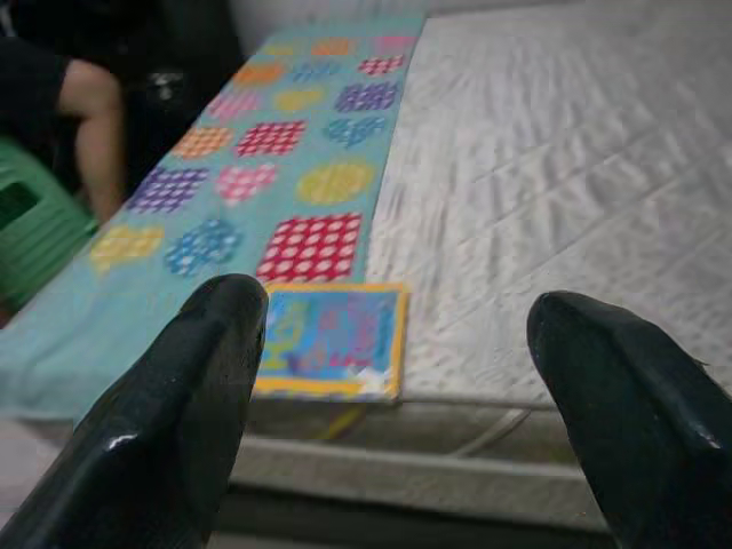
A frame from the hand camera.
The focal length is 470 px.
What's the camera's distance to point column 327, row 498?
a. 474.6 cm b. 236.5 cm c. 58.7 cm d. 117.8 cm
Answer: c. 58.7 cm
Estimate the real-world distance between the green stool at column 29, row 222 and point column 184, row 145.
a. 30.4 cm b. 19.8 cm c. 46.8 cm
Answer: c. 46.8 cm
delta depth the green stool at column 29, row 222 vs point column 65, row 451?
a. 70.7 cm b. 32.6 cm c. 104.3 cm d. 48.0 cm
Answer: c. 104.3 cm
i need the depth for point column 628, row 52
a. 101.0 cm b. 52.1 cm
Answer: a. 101.0 cm
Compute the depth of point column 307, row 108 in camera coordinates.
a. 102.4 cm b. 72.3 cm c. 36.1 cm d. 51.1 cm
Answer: a. 102.4 cm
